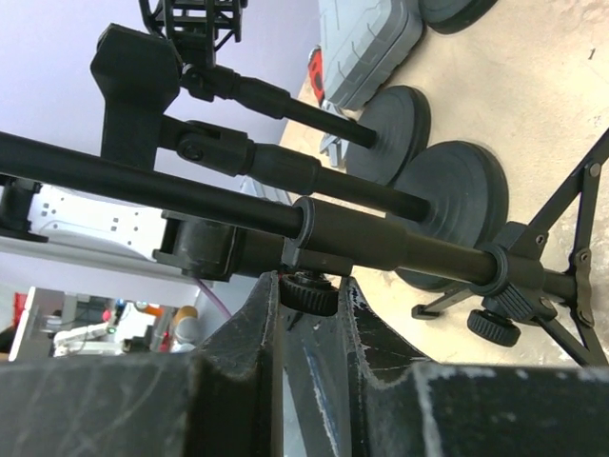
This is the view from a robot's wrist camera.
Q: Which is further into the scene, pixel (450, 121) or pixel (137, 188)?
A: pixel (450, 121)
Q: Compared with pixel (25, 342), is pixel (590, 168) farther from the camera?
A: no
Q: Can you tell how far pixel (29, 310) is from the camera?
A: 1.161 meters
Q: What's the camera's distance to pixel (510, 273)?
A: 0.161 meters
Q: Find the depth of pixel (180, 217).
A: 0.455 meters
